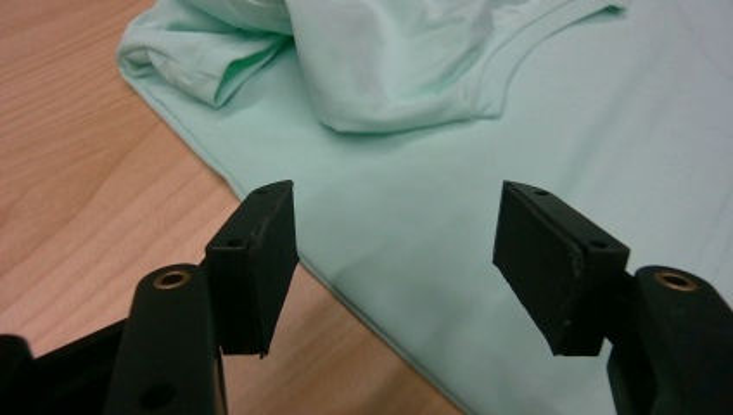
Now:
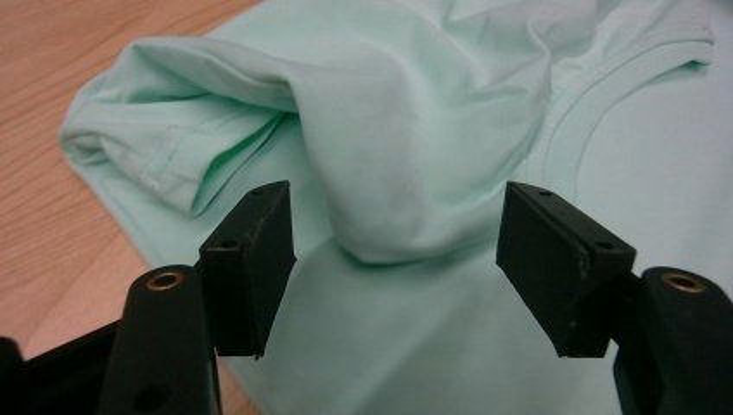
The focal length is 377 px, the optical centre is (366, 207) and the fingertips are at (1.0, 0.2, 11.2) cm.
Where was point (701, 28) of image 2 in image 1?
out of view
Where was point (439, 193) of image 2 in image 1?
[398, 92]
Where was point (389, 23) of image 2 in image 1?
out of view
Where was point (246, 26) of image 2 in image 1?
out of view
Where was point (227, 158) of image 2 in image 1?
[240, 66]
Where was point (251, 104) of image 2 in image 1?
[258, 31]
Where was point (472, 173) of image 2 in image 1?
[423, 79]
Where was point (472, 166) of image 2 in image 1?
[423, 73]
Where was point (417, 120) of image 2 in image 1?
[385, 46]
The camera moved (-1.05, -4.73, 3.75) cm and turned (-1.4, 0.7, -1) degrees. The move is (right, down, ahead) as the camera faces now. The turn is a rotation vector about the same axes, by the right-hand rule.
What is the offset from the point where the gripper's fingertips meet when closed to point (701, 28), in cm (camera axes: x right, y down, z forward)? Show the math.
Match in image 1: out of view, so can't triangulate
Depth by eye: about 18.9 cm
Right of the camera: about 16.9 cm
Down from the camera: about -9.1 cm
Offset = (right, down, depth) - fingertips = (16.9, -9.1, 18.9) - (1.0, 0.2, 11.2) = (15.9, -9.3, 7.7) cm
Would closing now pinch that exact spot? no
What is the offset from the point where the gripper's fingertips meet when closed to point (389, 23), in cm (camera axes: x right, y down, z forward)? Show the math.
Match in image 1: out of view, so can't triangulate
Depth by eye: about 16.0 cm
Right of the camera = (x - centre x) * depth / focal length = (389 - 366) * 16.0 / 377 = 1.0 cm
Down from the camera = (y - centre y) * depth / focal length = (23 - 207) * 16.0 / 377 = -7.8 cm
Offset = (right, down, depth) - fingertips = (1.0, -7.8, 16.0) - (1.0, 0.2, 11.2) = (0.0, -8.0, 4.8) cm
Would closing now pinch that exact spot? no
